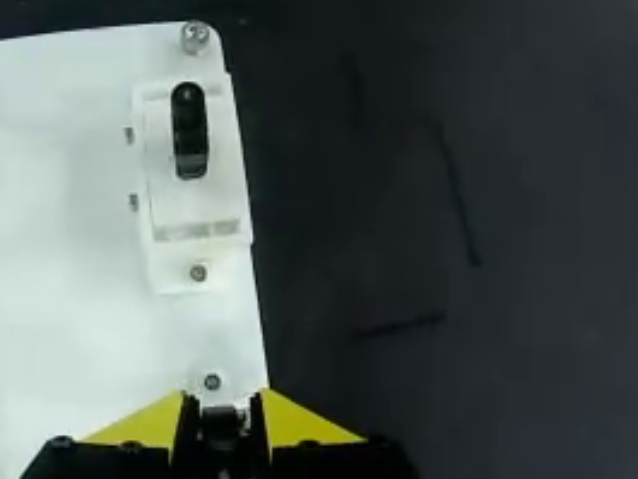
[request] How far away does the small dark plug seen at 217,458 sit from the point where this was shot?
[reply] 0.100 m
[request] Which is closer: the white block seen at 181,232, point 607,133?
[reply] The white block seen at 181,232
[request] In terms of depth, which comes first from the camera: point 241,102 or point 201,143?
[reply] Point 201,143
